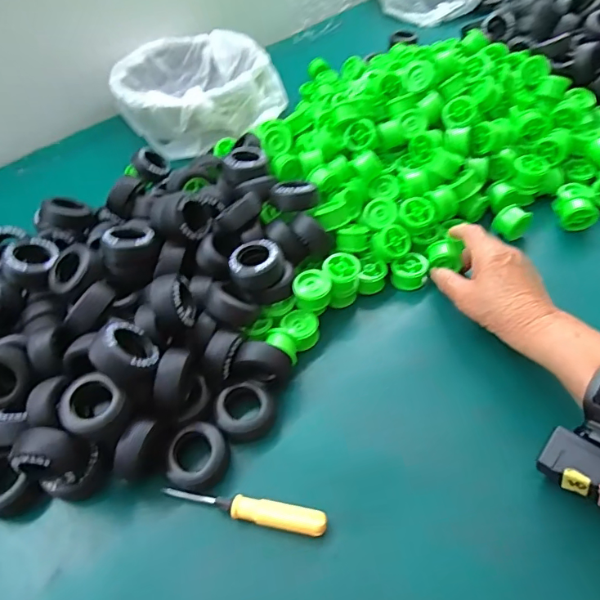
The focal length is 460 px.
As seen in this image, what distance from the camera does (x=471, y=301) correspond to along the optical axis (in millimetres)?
395

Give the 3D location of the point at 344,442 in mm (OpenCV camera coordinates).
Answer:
(35, 113, 364)

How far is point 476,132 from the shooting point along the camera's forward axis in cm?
51.5

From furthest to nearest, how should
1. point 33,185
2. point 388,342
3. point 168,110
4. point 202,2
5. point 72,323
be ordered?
point 202,2
point 33,185
point 168,110
point 388,342
point 72,323

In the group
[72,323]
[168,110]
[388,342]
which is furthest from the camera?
[168,110]

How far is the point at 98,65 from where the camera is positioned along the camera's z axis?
33.57 inches

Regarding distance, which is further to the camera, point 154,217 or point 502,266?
point 154,217

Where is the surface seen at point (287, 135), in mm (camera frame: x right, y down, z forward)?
(-15, -189, 527)

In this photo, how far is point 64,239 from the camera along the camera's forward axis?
0.480m

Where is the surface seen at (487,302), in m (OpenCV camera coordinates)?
(0.157, 0.002, 0.384)

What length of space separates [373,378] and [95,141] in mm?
621

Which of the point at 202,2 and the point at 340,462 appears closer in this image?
the point at 340,462

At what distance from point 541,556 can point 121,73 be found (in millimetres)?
771

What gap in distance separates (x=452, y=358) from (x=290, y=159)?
265 mm

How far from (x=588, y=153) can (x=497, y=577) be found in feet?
1.533

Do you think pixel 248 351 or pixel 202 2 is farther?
pixel 202 2

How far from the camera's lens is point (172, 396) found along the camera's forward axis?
346 millimetres

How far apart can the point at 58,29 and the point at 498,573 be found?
97.8cm

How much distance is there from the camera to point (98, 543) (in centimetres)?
33.8

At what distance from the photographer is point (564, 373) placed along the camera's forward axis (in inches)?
13.19

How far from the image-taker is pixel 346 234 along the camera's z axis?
18.01 inches

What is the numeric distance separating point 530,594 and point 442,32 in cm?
93.5

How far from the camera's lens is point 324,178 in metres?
0.483
